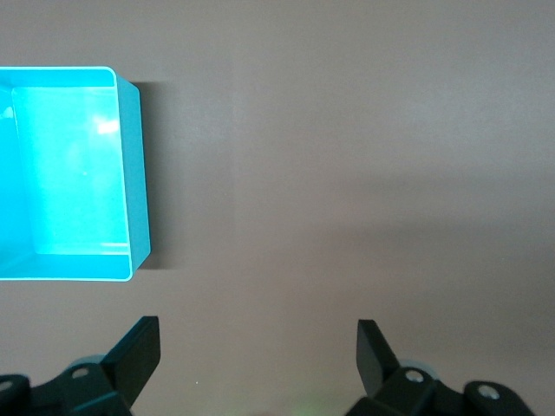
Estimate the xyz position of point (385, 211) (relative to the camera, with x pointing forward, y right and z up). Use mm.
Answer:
(612, 192, 0)

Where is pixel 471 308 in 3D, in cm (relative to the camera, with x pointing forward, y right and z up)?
(64.7, 37.1, -18.9)

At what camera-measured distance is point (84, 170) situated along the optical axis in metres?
0.606

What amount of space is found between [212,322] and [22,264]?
13.86 inches

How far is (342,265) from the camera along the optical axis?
0.633 m

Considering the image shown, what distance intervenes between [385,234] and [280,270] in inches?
8.13

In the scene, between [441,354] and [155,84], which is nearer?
[155,84]

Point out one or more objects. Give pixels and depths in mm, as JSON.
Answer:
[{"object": "teal bin", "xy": [140, 172], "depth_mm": 583}]

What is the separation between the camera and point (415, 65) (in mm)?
562

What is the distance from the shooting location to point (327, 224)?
61.8 cm

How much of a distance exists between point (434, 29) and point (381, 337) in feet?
1.929

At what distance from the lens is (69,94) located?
581 mm

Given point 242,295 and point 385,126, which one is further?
point 242,295

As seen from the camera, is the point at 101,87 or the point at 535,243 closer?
the point at 101,87

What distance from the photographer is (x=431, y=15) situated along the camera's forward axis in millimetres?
547

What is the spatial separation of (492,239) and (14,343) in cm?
95.8

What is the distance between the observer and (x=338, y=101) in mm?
576

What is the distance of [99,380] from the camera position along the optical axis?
105mm
